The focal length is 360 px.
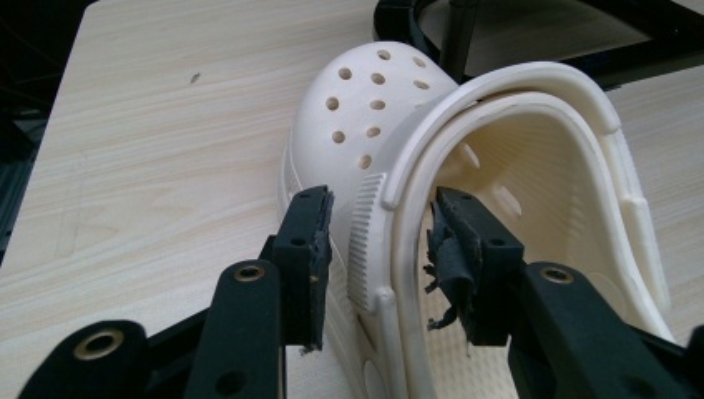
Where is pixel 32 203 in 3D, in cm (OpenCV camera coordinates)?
(-19.8, 0.2, 22.2)

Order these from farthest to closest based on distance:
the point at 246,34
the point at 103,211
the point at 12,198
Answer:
the point at 12,198, the point at 246,34, the point at 103,211

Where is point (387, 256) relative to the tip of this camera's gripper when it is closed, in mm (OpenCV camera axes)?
(-1, 6, -27)

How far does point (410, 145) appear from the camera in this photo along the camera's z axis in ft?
0.295

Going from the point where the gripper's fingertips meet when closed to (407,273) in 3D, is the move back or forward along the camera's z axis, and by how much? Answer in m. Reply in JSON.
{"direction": "back", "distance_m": 0.026}

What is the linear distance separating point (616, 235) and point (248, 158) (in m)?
0.202

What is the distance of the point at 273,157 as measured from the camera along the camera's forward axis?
239 millimetres

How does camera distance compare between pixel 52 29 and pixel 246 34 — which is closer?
pixel 246 34

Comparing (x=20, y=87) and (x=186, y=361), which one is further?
(x=20, y=87)

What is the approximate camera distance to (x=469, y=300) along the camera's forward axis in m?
0.079

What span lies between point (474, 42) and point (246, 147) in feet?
0.727

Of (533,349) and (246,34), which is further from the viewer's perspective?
(246,34)

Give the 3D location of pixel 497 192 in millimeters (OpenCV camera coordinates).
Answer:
(69, -4, 172)

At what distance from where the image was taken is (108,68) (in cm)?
31.7

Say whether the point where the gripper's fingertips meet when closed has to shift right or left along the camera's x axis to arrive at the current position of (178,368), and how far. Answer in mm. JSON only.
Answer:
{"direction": "left", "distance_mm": 39}

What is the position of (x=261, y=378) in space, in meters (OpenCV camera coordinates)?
(-0.012, 0.024, 0.048)

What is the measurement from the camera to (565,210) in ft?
0.445

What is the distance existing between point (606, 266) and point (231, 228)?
17.5 cm

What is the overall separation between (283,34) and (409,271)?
321 mm

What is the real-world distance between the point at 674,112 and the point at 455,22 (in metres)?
0.179

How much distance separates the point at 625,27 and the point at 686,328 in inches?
11.38

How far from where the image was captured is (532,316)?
6.4cm

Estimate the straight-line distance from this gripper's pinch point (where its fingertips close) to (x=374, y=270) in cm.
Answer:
3.0

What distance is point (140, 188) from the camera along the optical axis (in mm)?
226

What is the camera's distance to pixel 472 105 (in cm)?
9.6

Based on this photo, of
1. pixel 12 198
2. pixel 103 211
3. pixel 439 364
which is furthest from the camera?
pixel 12 198

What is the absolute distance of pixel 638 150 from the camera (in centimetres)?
23.0
